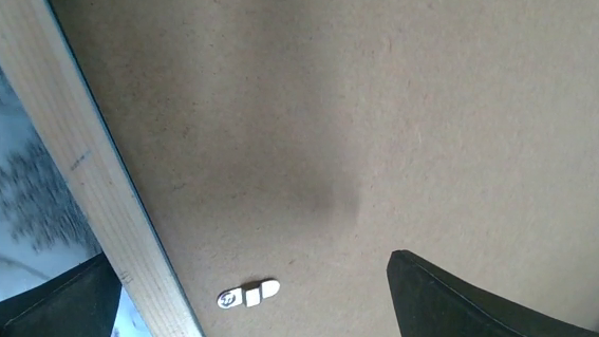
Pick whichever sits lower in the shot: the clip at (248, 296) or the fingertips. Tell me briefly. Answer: The clip at (248, 296) is lower in the shot.
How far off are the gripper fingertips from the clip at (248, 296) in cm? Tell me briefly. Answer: Straight-line range from the fingertips to the clip at (248, 296): 2.6cm.
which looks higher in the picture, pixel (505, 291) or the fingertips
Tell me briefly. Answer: The fingertips are higher in the picture.
